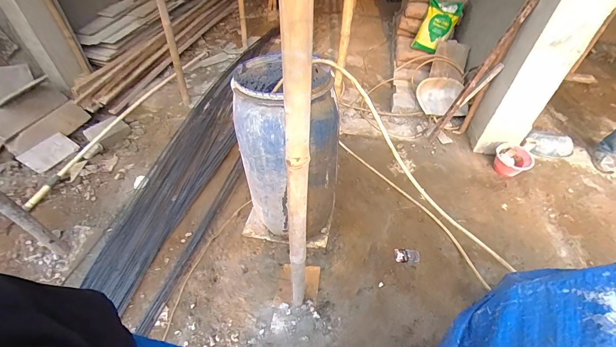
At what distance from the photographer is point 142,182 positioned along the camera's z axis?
2196 mm

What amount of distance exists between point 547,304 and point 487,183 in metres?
1.78

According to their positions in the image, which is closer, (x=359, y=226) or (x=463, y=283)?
(x=463, y=283)

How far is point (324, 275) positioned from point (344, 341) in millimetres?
328

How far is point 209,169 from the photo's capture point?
2192mm

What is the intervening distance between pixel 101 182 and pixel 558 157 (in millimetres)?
3528

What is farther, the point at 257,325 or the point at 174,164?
the point at 174,164

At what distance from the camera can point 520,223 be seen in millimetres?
1857

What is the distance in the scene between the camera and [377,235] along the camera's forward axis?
1780 millimetres

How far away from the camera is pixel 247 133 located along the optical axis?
4.139 feet

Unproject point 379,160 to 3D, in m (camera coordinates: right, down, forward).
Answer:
(0.545, -0.099, 2.256)

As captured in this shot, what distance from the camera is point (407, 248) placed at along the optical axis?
171.0 centimetres

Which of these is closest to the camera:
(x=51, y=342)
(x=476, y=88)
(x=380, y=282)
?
(x=51, y=342)

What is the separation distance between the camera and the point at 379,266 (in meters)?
1.64

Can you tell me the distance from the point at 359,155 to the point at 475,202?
85.7 cm

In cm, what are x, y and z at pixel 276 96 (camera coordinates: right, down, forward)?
(-11.9, -28.8, 111.8)

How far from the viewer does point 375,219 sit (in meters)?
1.86

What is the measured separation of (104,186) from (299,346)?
1.87 meters

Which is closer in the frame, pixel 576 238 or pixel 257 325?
pixel 257 325

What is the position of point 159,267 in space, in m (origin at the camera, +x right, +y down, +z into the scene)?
(-0.842, 0.533, 1.688)

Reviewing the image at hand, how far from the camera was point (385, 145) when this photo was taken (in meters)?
2.29

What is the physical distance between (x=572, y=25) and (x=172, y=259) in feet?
8.68

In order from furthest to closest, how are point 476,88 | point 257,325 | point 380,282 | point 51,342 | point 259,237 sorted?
point 476,88 > point 259,237 > point 380,282 > point 257,325 > point 51,342
